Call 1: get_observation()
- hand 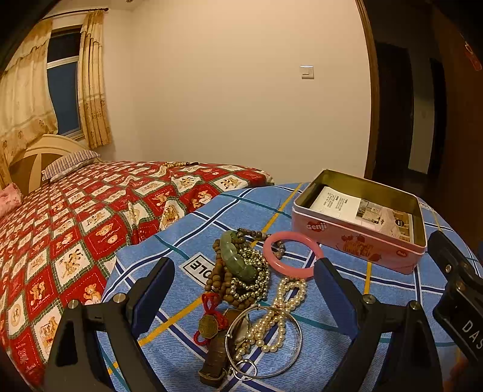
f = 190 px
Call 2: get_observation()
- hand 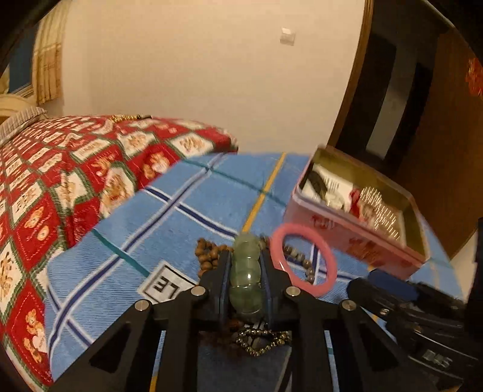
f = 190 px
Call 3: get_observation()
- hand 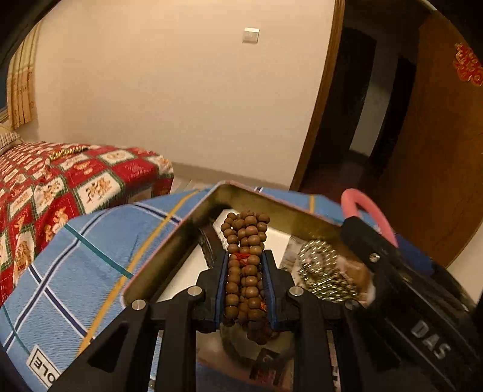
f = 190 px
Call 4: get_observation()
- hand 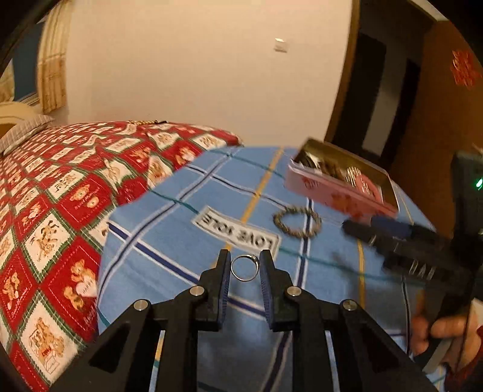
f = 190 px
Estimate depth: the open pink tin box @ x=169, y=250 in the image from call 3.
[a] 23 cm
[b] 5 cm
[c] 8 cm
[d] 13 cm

d

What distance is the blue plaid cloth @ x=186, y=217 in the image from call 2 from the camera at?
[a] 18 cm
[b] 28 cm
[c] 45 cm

a

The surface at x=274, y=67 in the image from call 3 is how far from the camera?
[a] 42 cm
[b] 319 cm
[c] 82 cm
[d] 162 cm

c

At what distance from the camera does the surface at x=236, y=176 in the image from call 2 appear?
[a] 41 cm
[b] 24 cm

b

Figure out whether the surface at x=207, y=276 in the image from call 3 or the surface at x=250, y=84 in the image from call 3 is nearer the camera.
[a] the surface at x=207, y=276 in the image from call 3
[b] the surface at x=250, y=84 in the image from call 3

a

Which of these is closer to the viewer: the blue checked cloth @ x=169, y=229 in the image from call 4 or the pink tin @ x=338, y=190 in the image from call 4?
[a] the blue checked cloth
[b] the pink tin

a

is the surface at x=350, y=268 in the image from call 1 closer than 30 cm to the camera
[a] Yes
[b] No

a

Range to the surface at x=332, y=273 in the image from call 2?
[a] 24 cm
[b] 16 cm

b

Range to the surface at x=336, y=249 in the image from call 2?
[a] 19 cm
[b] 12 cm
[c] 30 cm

a

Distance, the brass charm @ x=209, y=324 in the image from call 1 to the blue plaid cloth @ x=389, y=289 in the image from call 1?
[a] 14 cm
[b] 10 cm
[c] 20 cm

c

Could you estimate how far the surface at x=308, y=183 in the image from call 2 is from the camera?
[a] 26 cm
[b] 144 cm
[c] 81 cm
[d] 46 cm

a

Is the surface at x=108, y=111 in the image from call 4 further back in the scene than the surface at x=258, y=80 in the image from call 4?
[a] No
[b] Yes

b

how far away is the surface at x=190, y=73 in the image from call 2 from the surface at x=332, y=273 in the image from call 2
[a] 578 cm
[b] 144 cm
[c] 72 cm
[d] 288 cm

b

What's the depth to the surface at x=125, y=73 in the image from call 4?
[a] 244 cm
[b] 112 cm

b

